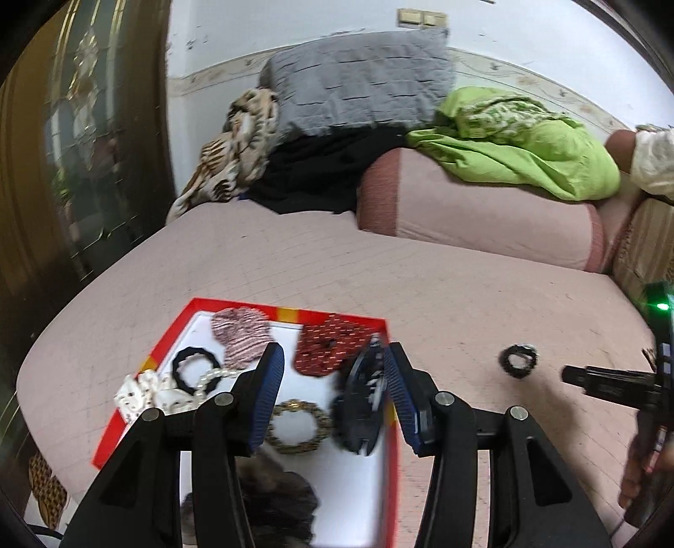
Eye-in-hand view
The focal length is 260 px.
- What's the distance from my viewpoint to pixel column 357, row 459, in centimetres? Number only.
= 18.4
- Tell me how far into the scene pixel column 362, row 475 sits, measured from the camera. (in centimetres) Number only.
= 17.2
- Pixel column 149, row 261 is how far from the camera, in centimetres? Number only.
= 47.2
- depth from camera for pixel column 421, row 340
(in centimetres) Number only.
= 31.8
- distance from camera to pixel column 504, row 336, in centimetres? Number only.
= 32.1
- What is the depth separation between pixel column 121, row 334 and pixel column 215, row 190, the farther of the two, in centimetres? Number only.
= 40.1
